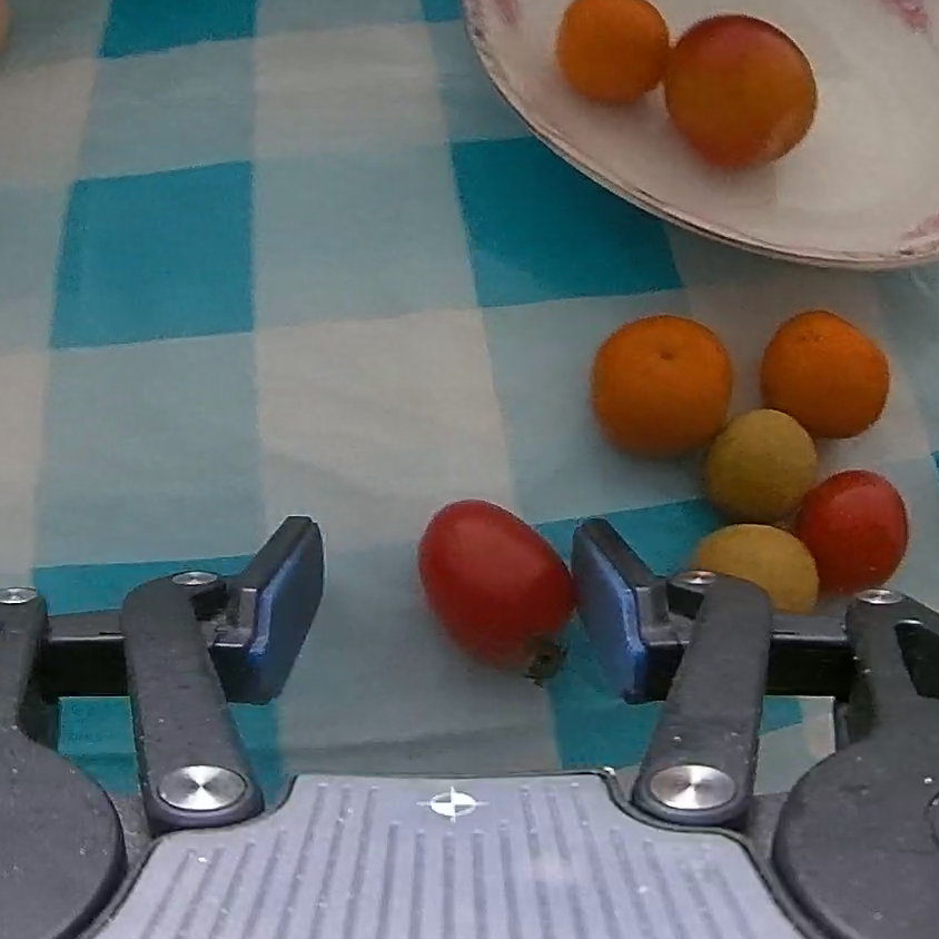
Q: Between the larger orange-red fruit at pixel (741, 89) and the image centre, which has the smaller pixel x-coordinate, the centre or the object?
A. the centre B. the object
A: A.
Q: If this photo were mirrored horizontally, which would appear on the left, the larger orange-red fruit at pixel (741, 89) or the red oval tomato at pixel (494, 592)?
A. the larger orange-red fruit B. the red oval tomato
A: A.
